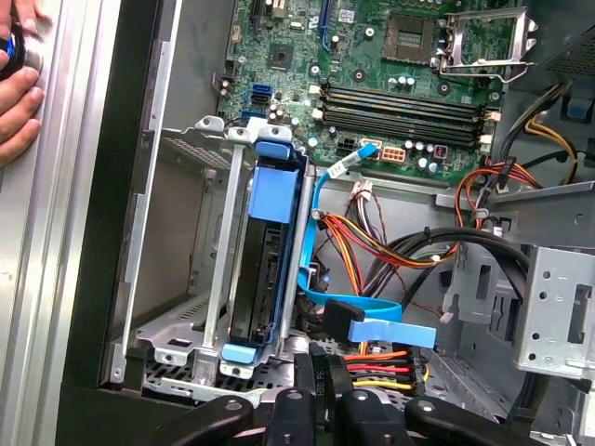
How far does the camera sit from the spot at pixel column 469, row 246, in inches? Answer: about 11.0 in
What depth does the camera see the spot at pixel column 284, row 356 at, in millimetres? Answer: about 229 mm
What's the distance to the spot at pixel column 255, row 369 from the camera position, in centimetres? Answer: about 20.3 cm
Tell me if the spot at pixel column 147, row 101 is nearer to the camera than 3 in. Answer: no
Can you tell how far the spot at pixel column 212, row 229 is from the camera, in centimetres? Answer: about 34.6 cm
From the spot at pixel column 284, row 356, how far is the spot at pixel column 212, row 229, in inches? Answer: about 6.2 in
